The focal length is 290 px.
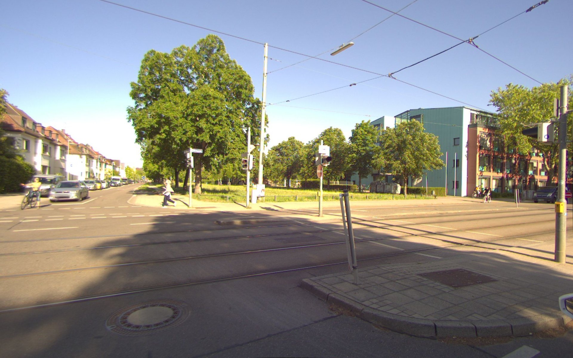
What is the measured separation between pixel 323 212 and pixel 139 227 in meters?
8.30

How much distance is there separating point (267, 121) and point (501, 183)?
1708 inches

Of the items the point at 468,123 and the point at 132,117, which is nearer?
the point at 132,117

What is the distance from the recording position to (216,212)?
46.7 ft

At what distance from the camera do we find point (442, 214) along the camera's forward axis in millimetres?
14399

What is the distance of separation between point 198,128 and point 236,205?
8692 millimetres

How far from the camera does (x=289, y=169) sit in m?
62.7

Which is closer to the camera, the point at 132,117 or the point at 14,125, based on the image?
the point at 132,117

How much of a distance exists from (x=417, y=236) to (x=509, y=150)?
5336 cm

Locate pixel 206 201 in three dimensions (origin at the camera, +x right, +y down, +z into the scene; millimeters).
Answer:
(-5469, 1327, 19501)

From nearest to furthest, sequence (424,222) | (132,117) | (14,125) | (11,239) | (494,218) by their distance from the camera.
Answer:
(11,239) < (424,222) < (494,218) < (132,117) < (14,125)

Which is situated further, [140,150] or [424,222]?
[140,150]

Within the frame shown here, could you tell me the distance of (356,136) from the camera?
141 feet

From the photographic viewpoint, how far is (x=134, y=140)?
22.5 meters

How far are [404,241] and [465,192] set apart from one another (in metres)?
44.7

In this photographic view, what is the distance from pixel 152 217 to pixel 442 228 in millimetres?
10613

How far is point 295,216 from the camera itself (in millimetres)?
12194

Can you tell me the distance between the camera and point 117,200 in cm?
2009

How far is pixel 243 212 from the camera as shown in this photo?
14072 mm

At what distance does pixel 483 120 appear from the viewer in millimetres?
47993

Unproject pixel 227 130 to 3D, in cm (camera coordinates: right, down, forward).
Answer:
(-433, -347, 2089)

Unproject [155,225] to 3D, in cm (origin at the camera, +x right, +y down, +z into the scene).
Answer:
(-413, 133, 911)

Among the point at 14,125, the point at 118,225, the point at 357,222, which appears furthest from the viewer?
the point at 14,125
